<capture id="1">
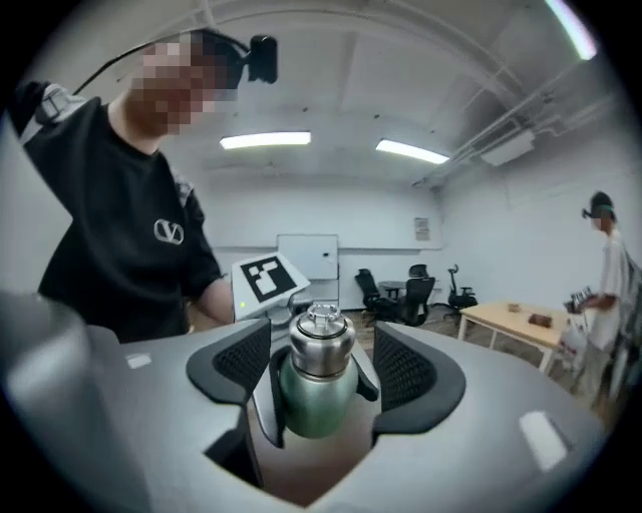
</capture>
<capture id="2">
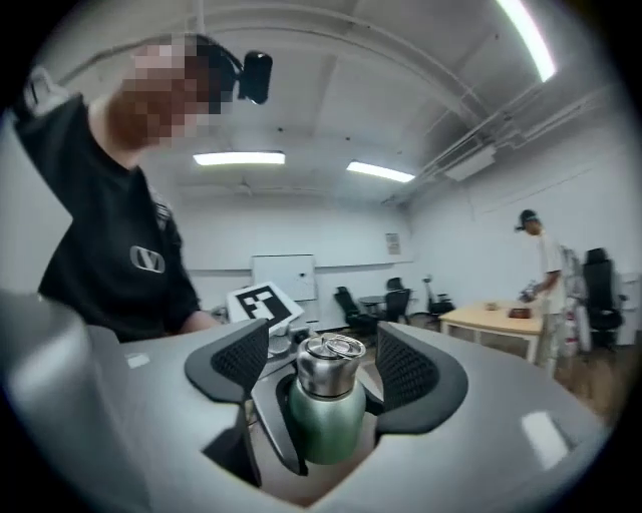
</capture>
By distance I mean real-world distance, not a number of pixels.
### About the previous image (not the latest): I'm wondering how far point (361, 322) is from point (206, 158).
4.80 metres

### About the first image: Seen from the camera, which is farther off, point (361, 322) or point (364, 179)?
point (364, 179)

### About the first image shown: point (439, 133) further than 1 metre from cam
yes

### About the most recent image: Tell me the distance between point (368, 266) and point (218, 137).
3.98 metres

